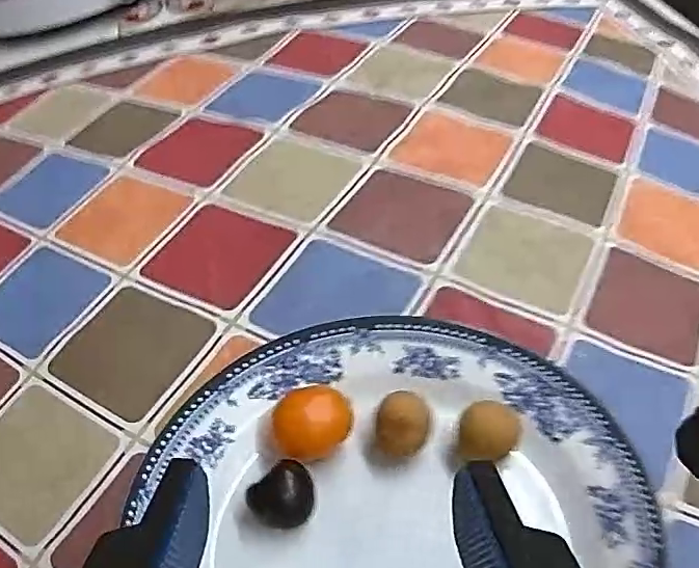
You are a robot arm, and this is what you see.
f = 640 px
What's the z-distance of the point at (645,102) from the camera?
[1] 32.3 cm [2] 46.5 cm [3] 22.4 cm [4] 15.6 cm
[2] 46.5 cm
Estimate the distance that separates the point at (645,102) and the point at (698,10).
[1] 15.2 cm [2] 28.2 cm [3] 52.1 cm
[2] 28.2 cm
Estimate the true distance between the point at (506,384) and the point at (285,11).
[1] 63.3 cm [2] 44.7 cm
[2] 44.7 cm
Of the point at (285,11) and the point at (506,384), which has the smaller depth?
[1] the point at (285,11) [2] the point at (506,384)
[2] the point at (506,384)
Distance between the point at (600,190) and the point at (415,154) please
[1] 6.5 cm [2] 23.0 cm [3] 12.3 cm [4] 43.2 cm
[3] 12.3 cm
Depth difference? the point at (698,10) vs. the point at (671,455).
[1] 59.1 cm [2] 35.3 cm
[2] 35.3 cm
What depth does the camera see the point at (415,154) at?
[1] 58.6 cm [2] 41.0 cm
[2] 41.0 cm
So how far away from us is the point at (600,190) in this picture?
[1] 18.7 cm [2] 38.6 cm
[2] 38.6 cm
